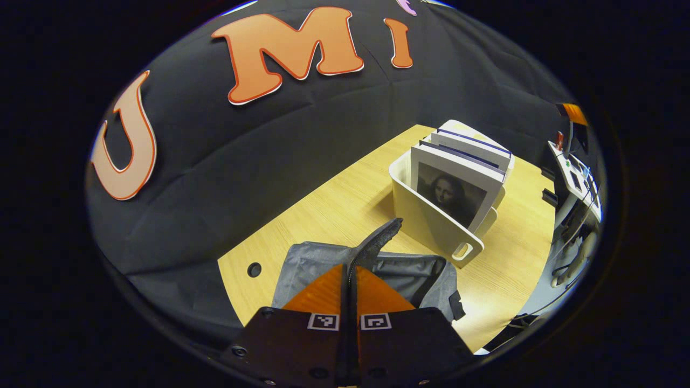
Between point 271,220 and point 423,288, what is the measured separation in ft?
1.665

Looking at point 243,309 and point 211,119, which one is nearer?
point 211,119

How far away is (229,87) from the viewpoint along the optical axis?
21.9 centimetres

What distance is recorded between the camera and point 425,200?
0.268 m

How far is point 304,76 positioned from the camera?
31.2 centimetres

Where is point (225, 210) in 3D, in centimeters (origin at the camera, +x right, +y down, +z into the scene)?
(-34.0, 4.2, 40.7)

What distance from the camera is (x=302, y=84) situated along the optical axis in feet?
1.075

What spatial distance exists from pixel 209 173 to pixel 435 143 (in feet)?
1.679

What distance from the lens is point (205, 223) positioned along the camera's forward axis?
0.378 meters

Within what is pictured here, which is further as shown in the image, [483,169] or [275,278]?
[275,278]

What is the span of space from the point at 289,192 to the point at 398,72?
65.3 cm

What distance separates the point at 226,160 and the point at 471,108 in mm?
1313

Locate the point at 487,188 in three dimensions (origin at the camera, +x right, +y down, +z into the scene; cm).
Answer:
(20.8, -1.6, 18.5)

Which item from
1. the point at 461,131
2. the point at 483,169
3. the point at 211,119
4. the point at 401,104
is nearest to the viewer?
the point at 483,169

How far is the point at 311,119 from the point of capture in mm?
419

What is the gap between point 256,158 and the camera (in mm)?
386

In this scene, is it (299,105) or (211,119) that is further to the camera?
(299,105)

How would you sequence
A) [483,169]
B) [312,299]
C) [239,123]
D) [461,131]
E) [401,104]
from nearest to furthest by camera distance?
[312,299], [483,169], [239,123], [461,131], [401,104]

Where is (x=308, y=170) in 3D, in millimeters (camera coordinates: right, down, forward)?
(-112, -101, 530)

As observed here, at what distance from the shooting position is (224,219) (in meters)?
0.419

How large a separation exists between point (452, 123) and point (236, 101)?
0.589 meters

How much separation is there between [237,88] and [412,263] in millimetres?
557

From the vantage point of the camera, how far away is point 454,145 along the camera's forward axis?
0.267 meters
